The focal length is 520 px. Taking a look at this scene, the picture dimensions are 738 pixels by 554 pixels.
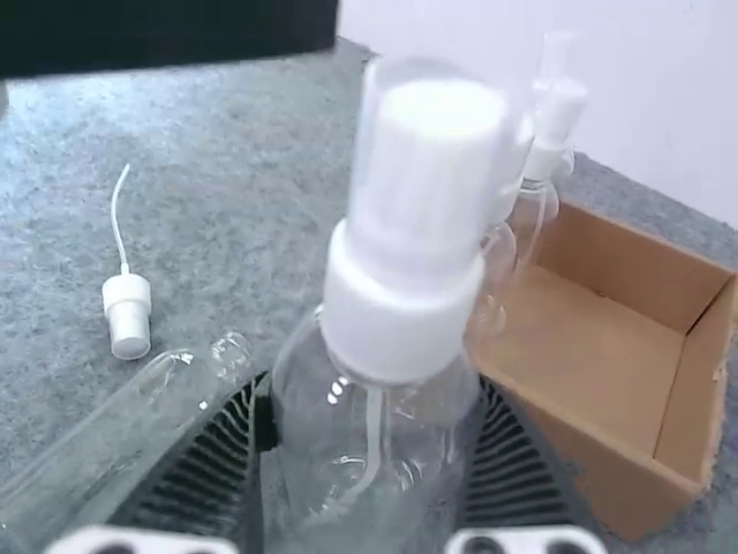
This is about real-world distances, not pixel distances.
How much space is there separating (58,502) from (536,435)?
20.4 centimetres

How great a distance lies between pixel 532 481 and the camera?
8.8cm

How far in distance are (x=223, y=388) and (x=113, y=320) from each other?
6.4 centimetres

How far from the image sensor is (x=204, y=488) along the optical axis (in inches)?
3.41

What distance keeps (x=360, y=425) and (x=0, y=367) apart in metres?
0.224

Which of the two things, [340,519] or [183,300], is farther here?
[183,300]

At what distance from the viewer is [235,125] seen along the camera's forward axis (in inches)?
16.86

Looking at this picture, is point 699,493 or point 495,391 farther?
point 699,493

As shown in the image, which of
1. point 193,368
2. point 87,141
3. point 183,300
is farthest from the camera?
point 87,141

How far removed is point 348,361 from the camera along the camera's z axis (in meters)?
0.099

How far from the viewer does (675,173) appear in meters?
0.429

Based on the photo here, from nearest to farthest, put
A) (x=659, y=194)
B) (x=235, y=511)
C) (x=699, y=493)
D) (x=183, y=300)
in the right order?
(x=235, y=511) → (x=699, y=493) → (x=183, y=300) → (x=659, y=194)

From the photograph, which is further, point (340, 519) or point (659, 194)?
point (659, 194)

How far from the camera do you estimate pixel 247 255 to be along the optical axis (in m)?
0.318

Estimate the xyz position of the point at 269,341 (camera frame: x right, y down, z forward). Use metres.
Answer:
(-0.059, 0.033, 0.275)

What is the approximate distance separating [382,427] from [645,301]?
0.875ft

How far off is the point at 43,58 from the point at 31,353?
0.238 m

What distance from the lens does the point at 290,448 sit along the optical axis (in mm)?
119

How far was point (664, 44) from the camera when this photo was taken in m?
0.393

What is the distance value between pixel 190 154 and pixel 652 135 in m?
0.367

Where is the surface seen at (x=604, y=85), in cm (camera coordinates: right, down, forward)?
(18.7, -16.0, 43.6)

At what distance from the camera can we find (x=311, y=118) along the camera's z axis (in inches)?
17.93

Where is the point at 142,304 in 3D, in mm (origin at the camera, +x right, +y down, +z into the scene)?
(-121, 13, 266)
